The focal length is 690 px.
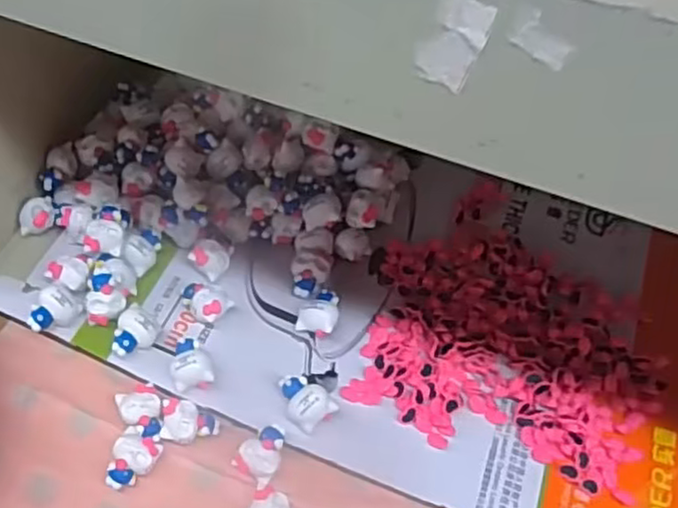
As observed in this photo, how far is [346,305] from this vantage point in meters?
0.48

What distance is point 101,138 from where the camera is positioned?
0.47m

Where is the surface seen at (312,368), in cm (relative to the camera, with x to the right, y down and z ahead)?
(-1.8, 7.3, 43.8)

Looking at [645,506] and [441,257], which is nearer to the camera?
[645,506]

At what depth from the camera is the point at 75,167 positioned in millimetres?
463

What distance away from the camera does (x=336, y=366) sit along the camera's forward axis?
0.44 m

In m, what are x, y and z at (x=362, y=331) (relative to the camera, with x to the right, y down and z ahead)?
(0.013, 0.052, 0.466)

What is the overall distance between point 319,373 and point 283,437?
0.188 feet

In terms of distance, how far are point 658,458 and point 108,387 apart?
337 millimetres

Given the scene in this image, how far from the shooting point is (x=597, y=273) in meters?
0.55

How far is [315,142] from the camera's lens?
50.5cm

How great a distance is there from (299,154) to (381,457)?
0.22 m

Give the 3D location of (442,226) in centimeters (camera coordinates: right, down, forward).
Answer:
(7.0, -1.6, 54.3)

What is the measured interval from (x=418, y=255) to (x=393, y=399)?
0.403 feet

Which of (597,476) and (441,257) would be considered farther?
(441,257)

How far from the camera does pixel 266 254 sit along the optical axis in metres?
0.49

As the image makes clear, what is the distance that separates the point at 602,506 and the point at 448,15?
1.036ft

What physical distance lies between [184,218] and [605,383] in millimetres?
290

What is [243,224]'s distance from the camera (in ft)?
1.58

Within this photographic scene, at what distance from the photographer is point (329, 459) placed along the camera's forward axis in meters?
0.40
